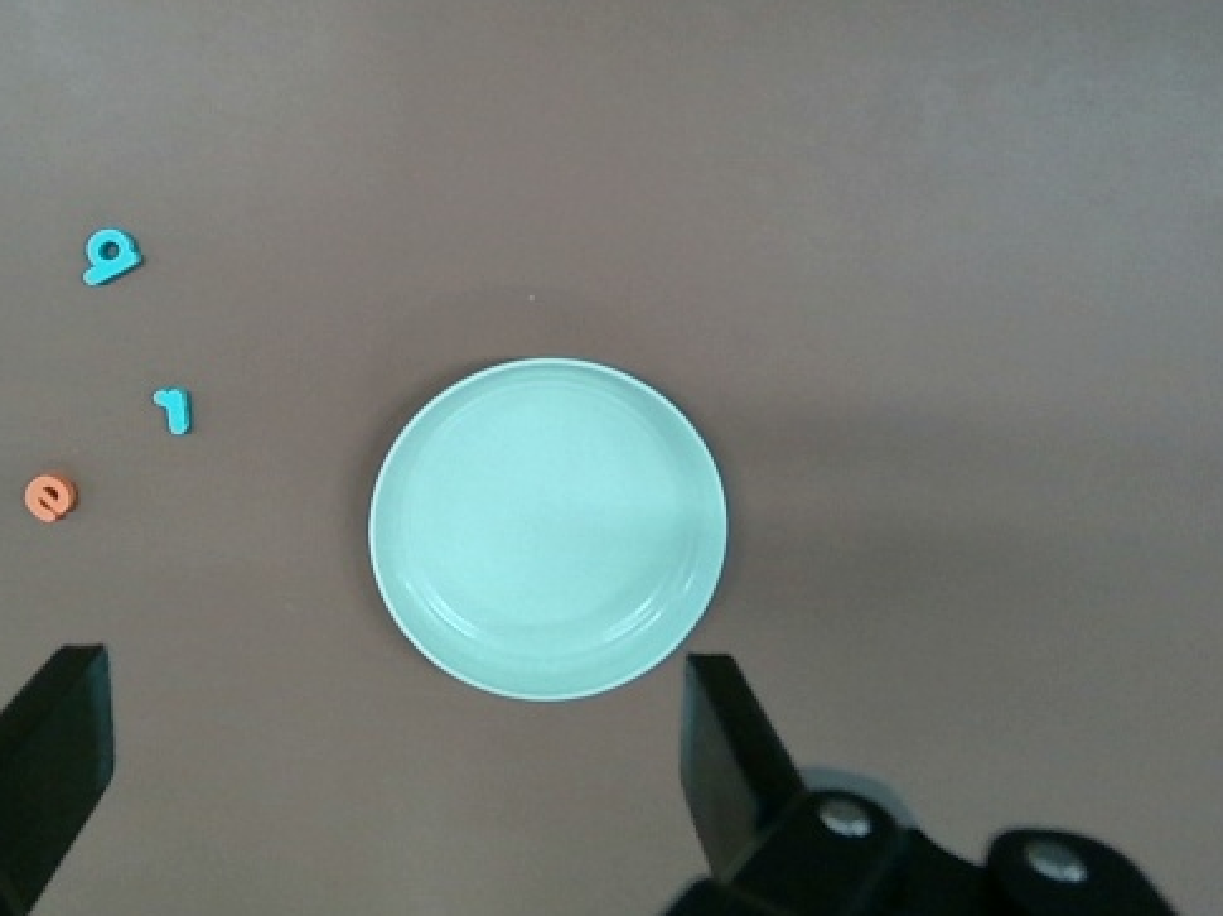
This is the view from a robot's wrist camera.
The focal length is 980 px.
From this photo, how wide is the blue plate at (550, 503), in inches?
7.7
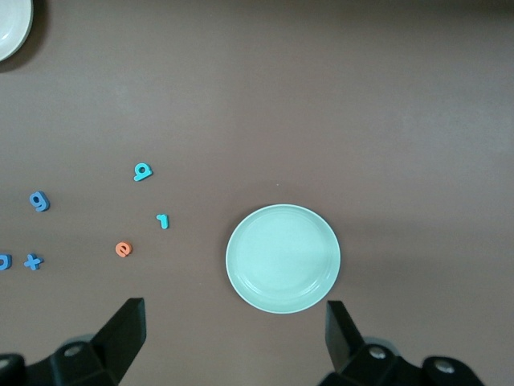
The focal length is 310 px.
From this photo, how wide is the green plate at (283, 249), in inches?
7.8
